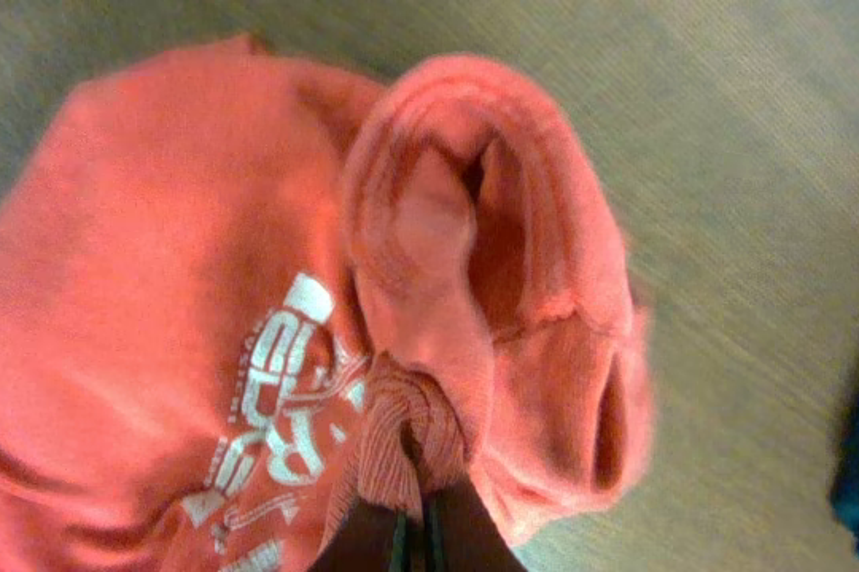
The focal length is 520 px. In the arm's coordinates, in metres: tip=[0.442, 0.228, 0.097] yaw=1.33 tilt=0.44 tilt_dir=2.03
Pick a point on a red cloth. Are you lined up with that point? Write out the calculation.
Red cloth: pixel (239, 239)
Where the gripper would land: (319, 338)
Error right in the image ≈ -0.027 m
Error up in the image ≈ 0.040 m
Image right, in the arm's axes = (cos(yaw), sin(yaw)) = (cos(1.33), sin(1.33)) = (0.238, 0.971)
Image up, in the arm's axes = (-sin(yaw), cos(yaw)) = (-0.971, 0.238)
Move = error right × image right + error up × image up = -0.027 × (0.238, 0.971) + 0.040 × (-0.971, 0.238) = (-0.045, -0.017) m
New position = tip + move = (0.442, 0.228) + (-0.045, -0.017) = (0.397, 0.211) m
Distance to move = √((-0.045)² + (-0.017)²) = 0.048 m
Lined up (within 0.02 m)? 0.048 ≥ 0.02, so no
